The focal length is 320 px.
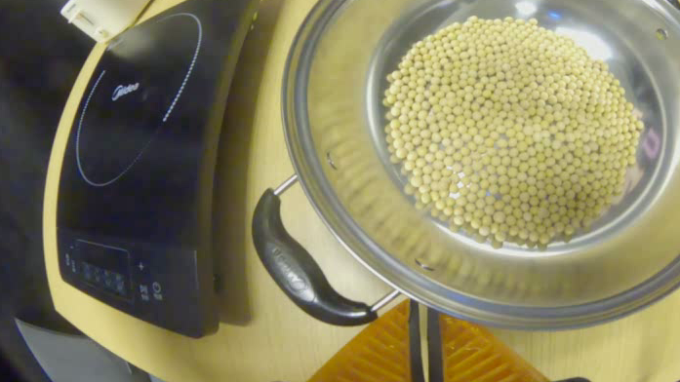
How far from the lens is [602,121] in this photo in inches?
5.87

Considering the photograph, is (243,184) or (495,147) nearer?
(495,147)

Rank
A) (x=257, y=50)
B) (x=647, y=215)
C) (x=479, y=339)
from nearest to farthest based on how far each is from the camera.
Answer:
1. (x=479, y=339)
2. (x=647, y=215)
3. (x=257, y=50)

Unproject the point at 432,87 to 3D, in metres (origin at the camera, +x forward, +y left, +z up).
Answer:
(0.193, -0.060, 0.080)

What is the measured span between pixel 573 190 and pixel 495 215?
0.180ft

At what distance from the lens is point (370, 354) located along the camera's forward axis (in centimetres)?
10.0

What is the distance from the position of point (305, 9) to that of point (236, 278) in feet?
0.919

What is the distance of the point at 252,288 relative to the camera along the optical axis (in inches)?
8.53

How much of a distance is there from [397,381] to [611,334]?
6.80 inches

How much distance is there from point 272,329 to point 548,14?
0.344 m

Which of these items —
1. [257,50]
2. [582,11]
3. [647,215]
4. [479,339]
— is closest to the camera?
[479,339]

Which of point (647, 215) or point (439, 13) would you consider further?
point (439, 13)

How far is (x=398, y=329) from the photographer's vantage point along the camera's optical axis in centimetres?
11.6

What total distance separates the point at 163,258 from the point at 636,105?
355 mm

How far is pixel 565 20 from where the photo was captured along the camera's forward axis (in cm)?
16.0

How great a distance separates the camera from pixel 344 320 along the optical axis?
150mm

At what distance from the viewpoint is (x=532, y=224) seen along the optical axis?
0.518 ft

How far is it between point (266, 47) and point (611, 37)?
29.9 centimetres

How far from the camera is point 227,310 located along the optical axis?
0.220m

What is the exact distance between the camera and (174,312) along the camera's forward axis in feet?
0.587

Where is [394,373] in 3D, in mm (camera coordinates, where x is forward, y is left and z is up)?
(86, -14, -68)

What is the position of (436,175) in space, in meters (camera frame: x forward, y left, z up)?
(0.183, -0.058, 0.010)

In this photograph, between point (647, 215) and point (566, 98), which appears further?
point (566, 98)
